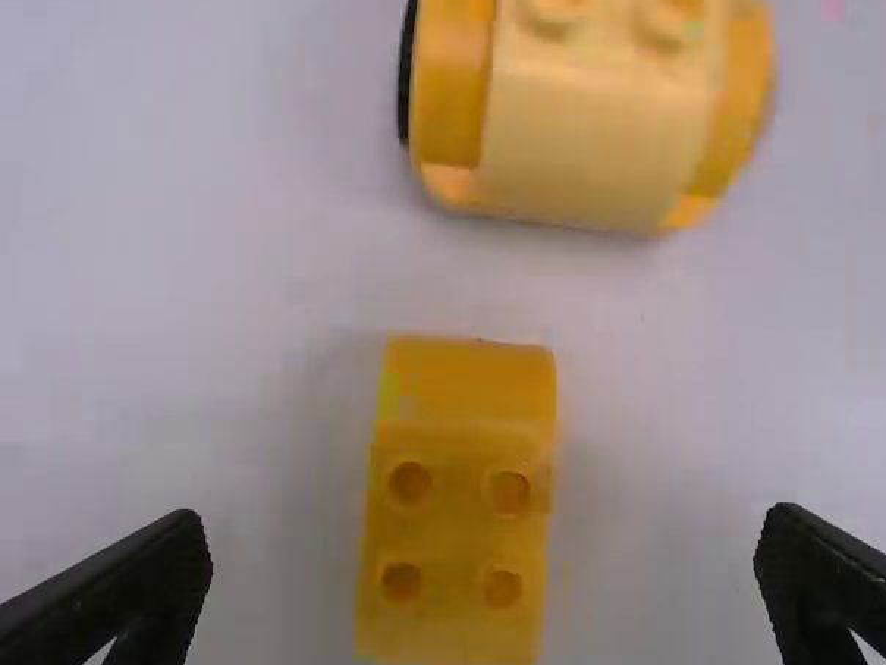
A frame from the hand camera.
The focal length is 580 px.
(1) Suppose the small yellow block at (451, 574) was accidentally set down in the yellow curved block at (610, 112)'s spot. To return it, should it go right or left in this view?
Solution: Left
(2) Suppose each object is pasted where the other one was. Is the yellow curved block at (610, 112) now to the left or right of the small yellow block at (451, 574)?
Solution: Left
